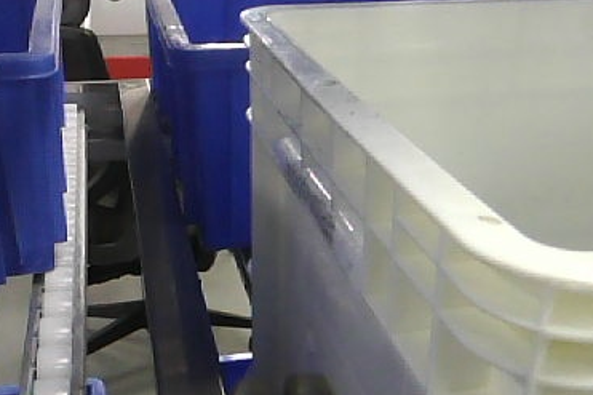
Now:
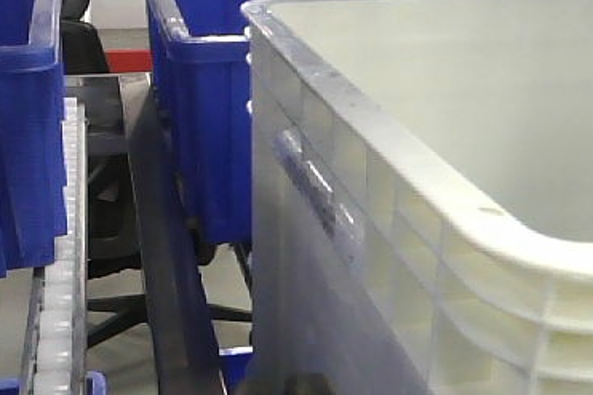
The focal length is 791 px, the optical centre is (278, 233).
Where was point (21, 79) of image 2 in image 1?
[21, 86]
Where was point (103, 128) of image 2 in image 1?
[103, 135]
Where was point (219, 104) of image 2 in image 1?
[219, 111]
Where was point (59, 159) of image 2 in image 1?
[60, 165]
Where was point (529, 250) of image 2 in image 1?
[528, 259]
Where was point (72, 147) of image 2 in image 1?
[72, 154]
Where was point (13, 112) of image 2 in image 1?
[13, 119]
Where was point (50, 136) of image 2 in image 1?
[50, 143]
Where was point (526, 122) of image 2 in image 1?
[525, 129]
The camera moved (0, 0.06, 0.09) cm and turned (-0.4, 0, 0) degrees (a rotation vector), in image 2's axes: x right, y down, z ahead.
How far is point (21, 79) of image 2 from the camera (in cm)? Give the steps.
In image 1: (21, 86)
Lens distortion: small
With the camera's turn undone = (21, 86) rotated by (0.4, 0, 0) degrees = (21, 80)
Disparity in y = 80 - 79 = 1 px, too small to triangulate
Depth ≈ 51.9 cm
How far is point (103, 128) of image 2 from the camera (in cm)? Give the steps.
In image 1: (103, 135)
Lens distortion: small
With the camera's turn undone = (103, 135) rotated by (0.4, 0, 0) degrees = (103, 129)
Disparity in y = 129 - 128 = 1 px, too small to triangulate
Depth ≈ 101.3 cm
